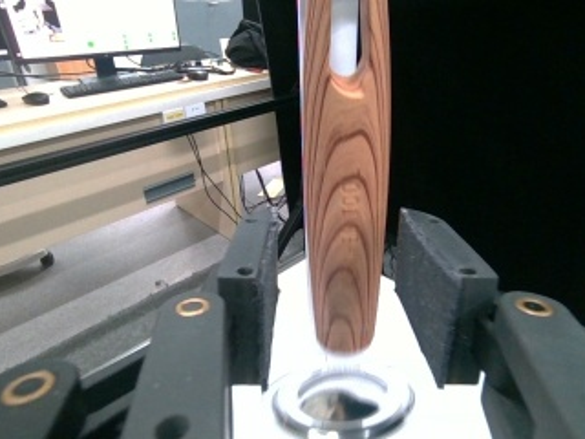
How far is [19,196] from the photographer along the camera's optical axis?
1242mm

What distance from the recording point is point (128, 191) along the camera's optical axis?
1.468 m

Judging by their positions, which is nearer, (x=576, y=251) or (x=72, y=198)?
(x=576, y=251)

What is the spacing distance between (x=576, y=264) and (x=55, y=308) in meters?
1.765

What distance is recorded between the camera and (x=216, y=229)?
6.470 ft

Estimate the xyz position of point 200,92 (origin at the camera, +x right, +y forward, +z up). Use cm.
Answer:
(-34.0, 146.2, 46.8)

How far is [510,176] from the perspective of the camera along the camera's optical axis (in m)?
1.038

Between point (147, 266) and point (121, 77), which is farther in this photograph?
point (147, 266)

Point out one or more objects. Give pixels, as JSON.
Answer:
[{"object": "wooden handle", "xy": [346, 183]}, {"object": "shiny metal ring", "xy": [342, 403]}]

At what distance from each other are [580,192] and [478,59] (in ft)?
1.357

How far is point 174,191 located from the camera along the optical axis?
5.223ft

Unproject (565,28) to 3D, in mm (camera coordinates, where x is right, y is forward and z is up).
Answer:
(600, 858, 420)

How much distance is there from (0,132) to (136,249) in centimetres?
85.4

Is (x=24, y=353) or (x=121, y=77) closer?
(x=24, y=353)

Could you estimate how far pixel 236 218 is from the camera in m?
1.834

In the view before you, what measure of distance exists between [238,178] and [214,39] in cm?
342.1

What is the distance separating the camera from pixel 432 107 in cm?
113.2

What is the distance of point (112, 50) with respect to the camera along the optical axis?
1.560m
